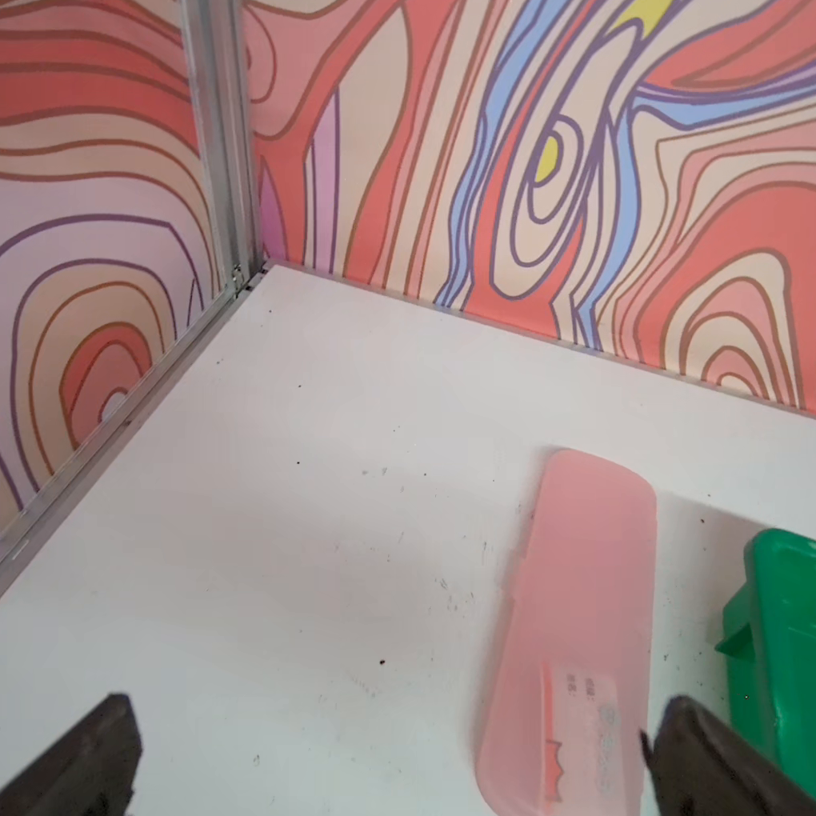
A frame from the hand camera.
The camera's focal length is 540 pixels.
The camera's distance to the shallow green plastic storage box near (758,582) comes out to 27.3 centimeters.
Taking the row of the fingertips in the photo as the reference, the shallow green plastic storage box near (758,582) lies above it.
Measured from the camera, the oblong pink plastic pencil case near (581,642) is 28.9 centimeters away.
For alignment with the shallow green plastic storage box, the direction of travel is right.
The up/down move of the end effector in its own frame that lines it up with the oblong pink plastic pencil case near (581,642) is 14.1 centimeters down.
